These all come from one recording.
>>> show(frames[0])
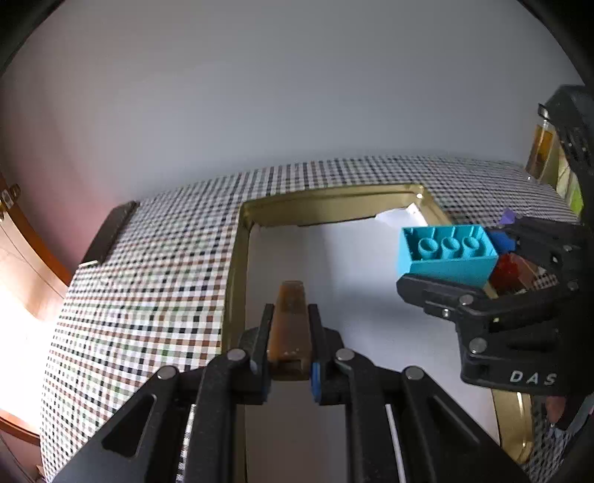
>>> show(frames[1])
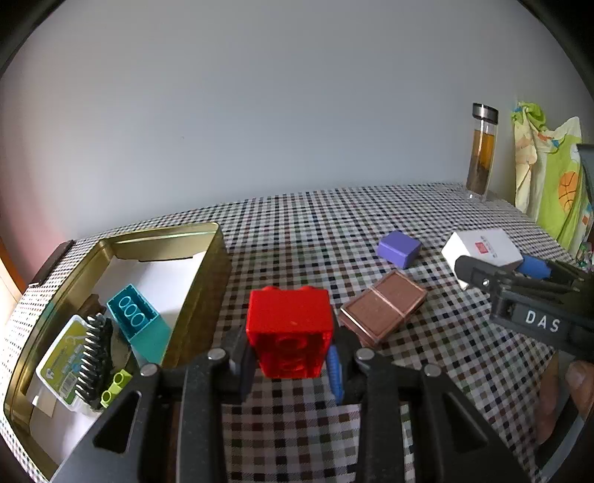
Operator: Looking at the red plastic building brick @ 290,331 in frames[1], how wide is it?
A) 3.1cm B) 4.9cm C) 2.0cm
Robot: A
